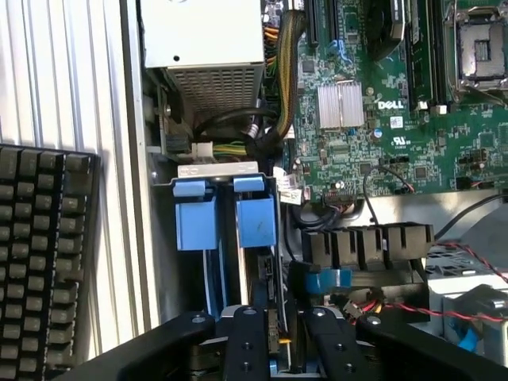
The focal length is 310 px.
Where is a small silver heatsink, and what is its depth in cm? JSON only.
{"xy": [339, 99], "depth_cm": 30.6}
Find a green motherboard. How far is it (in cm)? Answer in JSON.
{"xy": [454, 150], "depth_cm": 32.3}
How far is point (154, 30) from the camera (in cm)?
16.1
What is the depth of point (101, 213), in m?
0.33
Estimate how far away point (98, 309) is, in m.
0.33
